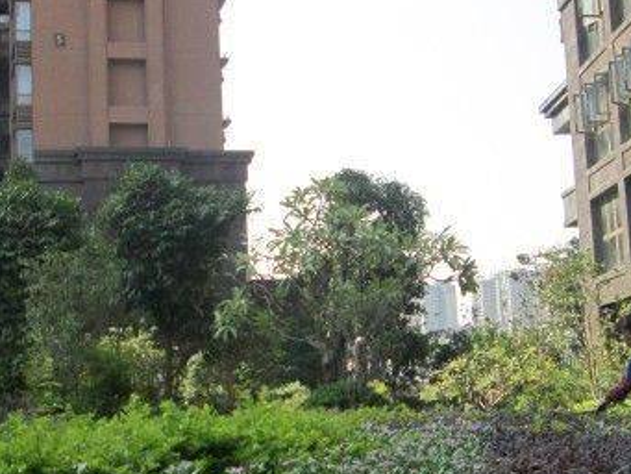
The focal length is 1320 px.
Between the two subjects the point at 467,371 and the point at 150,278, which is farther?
the point at 150,278

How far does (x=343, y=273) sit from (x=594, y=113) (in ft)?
25.9

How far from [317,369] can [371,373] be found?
857cm

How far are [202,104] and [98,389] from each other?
868 inches

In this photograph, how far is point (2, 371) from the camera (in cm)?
2660

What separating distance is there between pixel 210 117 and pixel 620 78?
19.0 metres

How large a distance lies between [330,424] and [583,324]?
15.3 meters

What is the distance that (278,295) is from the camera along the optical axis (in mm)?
25714

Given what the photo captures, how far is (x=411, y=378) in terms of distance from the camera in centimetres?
2910

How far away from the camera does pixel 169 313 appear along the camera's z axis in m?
31.9

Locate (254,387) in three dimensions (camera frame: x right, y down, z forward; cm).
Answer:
(-120, 296, 2578)

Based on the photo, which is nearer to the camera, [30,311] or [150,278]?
[30,311]

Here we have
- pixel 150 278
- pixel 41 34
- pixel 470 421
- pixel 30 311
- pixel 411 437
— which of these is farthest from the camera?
pixel 41 34

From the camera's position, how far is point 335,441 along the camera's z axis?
9301 millimetres

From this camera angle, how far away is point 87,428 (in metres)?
8.54

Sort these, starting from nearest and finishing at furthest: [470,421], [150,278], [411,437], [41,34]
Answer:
1. [411,437]
2. [470,421]
3. [150,278]
4. [41,34]

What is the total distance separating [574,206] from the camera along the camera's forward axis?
1262 inches

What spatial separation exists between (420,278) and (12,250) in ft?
34.6

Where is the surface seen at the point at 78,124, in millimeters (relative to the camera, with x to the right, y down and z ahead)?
(-7696, -3634, 42527)

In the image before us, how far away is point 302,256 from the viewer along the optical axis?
24.6 m

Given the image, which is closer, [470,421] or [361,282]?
[470,421]

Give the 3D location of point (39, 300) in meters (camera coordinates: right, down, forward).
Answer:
(-5.51, 1.28, 26.09)

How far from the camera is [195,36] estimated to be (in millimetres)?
44205
